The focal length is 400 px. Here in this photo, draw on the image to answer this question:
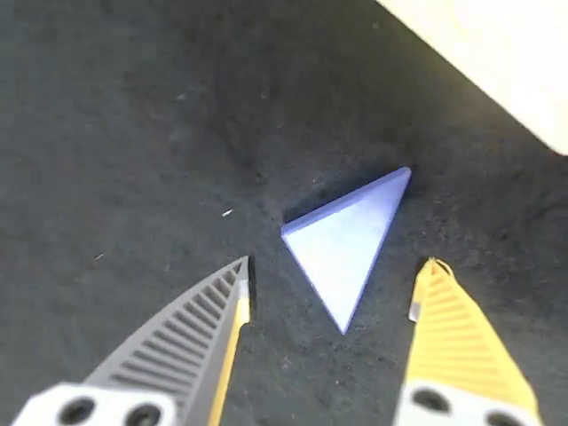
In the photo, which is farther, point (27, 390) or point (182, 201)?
point (27, 390)

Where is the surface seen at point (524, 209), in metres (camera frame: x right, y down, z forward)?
(0.086, 0.000, 0.140)

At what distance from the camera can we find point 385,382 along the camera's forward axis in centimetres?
18.1

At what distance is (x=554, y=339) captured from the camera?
6.37 inches

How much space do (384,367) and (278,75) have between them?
131 mm

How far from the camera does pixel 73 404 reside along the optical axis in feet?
0.235

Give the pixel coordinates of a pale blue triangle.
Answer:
[348,242]

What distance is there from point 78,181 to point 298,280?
0.094 metres

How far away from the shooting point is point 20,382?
0.204 meters

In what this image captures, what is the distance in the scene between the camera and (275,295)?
167 mm

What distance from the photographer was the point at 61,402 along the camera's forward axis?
71 millimetres

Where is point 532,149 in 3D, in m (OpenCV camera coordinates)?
(0.084, -0.019, 0.133)

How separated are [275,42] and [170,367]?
10.0 cm

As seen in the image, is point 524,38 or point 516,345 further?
point 516,345

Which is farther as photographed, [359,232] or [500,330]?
[500,330]

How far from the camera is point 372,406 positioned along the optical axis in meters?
0.189

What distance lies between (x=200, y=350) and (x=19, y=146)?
11.6 centimetres

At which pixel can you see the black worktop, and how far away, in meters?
[134, 133], 0.147 meters

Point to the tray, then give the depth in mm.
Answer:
(497, 53), 120 mm

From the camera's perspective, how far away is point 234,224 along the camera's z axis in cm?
15.6
